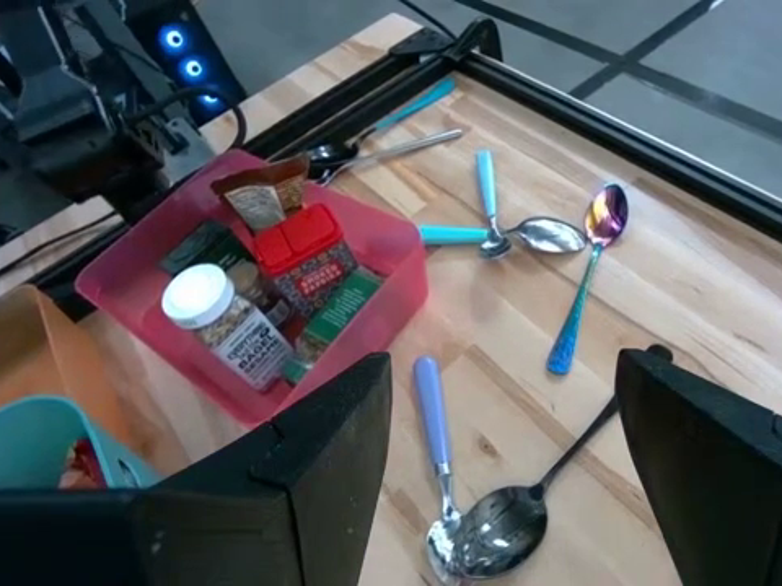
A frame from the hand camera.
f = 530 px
1. Taking the white-lidded jar as zero, is the gripper's sideways error toward the camera's right or left?
Right
2. Suppose someone nudged the white-lidded jar closer to the gripper. In the camera's view, would it shift left or right?
Right
